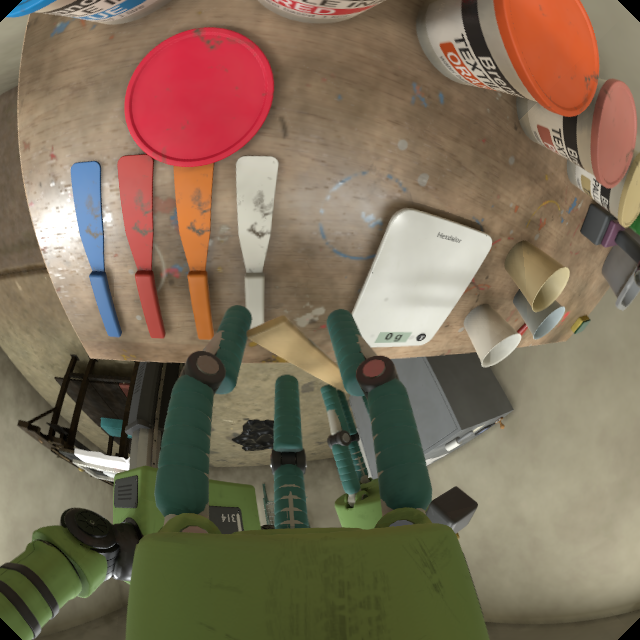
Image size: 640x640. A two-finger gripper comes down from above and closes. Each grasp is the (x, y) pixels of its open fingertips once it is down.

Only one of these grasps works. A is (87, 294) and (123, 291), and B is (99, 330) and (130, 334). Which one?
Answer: A

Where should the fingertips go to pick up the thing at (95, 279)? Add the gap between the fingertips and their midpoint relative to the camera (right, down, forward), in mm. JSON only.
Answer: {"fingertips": [[92, 298], [120, 300]], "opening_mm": 43, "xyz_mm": [-262, -25, 248]}

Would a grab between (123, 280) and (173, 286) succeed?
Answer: Yes

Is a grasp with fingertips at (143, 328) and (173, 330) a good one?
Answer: No

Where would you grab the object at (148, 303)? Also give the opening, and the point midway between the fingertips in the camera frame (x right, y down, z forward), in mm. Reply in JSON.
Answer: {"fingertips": [[135, 299], [167, 300]], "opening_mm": 43, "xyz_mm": [-200, -23, 268]}

